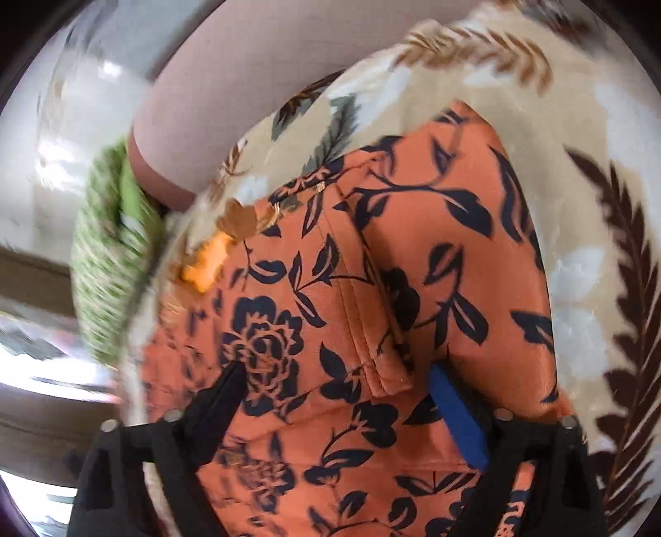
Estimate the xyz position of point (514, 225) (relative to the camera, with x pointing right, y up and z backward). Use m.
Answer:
(0.078, 0.027, -0.088)

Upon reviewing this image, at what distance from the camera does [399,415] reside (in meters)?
0.099

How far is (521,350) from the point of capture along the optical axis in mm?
77

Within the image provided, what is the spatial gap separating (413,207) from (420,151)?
0.036m

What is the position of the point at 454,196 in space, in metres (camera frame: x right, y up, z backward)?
(0.057, 0.043, -0.105)

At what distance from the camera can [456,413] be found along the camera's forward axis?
7.2cm

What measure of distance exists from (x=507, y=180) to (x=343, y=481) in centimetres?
16.9

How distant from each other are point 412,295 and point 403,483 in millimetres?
89

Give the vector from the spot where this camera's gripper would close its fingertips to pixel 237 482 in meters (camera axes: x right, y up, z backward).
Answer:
(-0.078, -0.119, -0.017)

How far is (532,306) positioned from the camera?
78 mm

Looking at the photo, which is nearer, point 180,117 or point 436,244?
point 436,244

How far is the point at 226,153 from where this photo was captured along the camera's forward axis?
1.093 feet

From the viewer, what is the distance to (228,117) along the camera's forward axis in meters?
0.288

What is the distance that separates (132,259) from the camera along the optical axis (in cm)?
34.7

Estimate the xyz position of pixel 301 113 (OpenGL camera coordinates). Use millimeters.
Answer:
(-35, 189, -228)

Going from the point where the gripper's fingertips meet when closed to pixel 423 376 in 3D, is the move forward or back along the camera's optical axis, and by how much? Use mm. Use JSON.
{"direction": "back", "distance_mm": 31}

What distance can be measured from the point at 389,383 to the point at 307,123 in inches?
9.30

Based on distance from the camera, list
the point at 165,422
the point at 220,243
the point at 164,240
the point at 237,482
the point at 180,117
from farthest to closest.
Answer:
the point at 164,240
the point at 180,117
the point at 220,243
the point at 237,482
the point at 165,422

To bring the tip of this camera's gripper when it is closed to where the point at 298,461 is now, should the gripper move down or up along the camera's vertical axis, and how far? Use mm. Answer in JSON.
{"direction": "down", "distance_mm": 64}

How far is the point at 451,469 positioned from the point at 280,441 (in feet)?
0.323

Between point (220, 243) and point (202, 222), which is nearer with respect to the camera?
point (220, 243)

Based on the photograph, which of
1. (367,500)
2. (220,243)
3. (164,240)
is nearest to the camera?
(367,500)

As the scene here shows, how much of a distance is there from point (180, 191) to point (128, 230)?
12.2 centimetres

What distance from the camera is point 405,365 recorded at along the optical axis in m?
0.099

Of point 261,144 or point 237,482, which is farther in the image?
point 261,144

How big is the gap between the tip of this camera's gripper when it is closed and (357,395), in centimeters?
2.8

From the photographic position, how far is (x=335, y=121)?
7.34 inches
